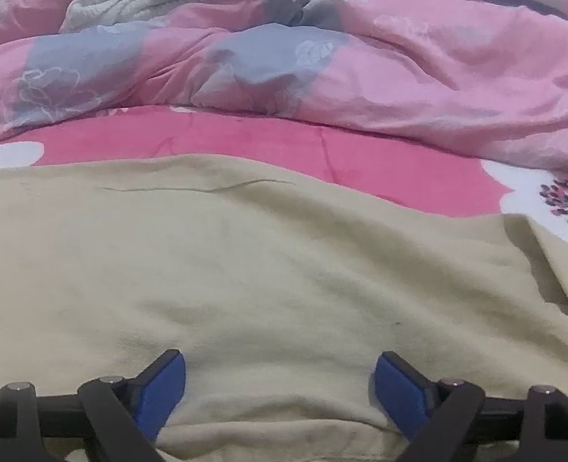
[request] For the spot at pixel 266,356 and the spot at pixel 249,289, whose distance to the camera is larger?
[reply] My answer is the spot at pixel 249,289.
[request] Is the spot at pixel 524,376 more in the foreground than the spot at pixel 122,96? Return a boolean.
[reply] true
[request] The spot at pixel 355,57 is how far from the camera?
[reply] 17.6 in, roughly.
[request] Camera-wise, the spot at pixel 460,77 or the spot at pixel 293,17, which is closer?
[reply] The spot at pixel 460,77 sits closer.
